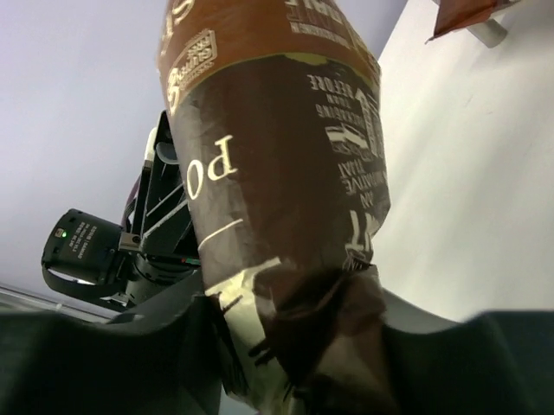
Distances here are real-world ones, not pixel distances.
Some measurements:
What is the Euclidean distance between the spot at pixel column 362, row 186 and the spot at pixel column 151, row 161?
Approximately 9.0 in.
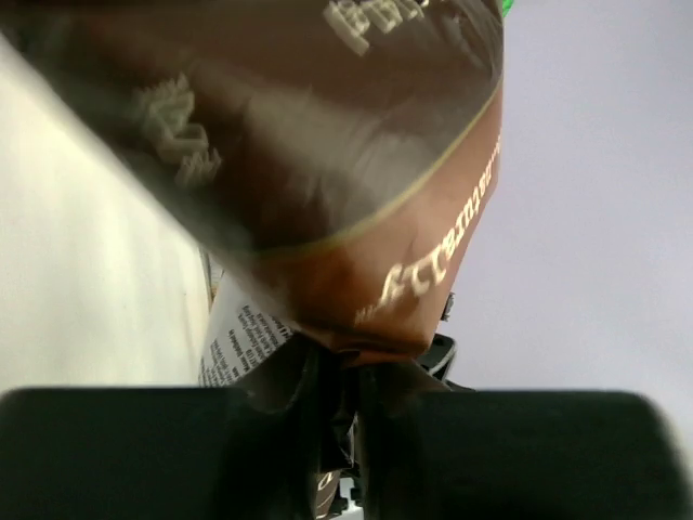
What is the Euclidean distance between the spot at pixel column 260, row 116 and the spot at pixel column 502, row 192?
Approximately 30.7 in.
